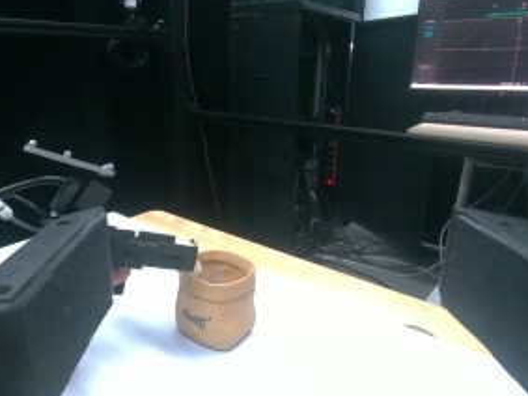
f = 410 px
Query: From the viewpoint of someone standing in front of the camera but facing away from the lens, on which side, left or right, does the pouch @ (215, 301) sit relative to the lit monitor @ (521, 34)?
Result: Left.
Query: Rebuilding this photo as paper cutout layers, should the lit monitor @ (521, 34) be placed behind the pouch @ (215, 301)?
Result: Yes.
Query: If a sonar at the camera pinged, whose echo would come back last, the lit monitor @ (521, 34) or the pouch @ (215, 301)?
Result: The lit monitor.
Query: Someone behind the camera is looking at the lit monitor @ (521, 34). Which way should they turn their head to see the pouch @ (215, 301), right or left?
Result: Left.
